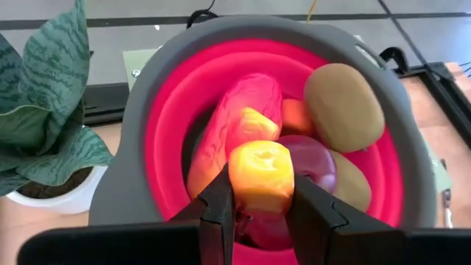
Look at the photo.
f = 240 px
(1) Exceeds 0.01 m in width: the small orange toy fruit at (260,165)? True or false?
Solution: true
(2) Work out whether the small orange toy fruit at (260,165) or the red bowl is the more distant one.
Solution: the red bowl
